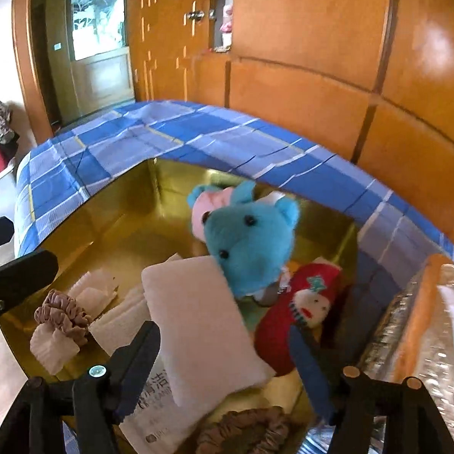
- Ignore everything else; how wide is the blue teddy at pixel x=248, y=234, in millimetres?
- 76 millimetres.
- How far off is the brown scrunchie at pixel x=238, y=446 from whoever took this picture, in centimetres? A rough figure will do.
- 12 centimetres.
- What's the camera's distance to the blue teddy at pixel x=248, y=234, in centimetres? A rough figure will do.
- 17 centimetres.
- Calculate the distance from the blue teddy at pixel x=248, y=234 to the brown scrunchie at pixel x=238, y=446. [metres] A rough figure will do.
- 0.15 metres.
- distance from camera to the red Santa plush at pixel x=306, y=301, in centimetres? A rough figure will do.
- 18 centimetres.
